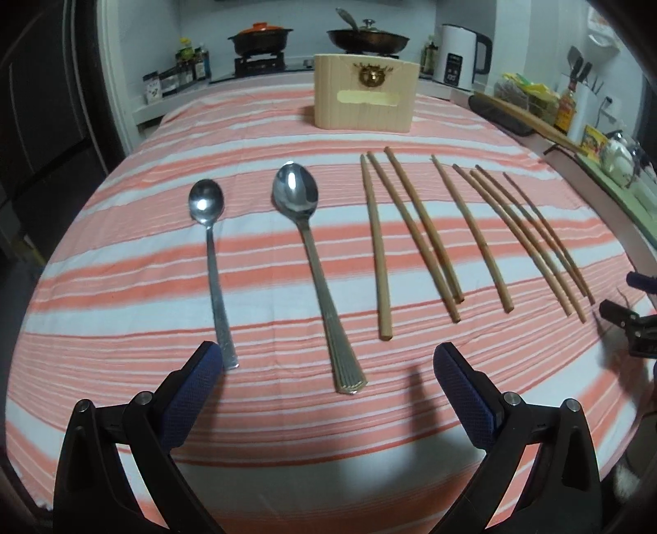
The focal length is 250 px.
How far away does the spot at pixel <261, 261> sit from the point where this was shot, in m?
Roughly 0.177 m.

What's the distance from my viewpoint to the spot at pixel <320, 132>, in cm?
The depth is 34.5 cm.

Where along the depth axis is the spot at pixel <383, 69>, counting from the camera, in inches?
The camera is 10.8 in from the spot at pixel <383, 69>.

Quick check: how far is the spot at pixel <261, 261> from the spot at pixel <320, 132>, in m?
Estimated: 0.268 m.

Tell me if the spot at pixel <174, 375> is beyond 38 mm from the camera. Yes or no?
Yes.

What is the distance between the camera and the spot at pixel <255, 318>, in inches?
5.8 in, roughly.

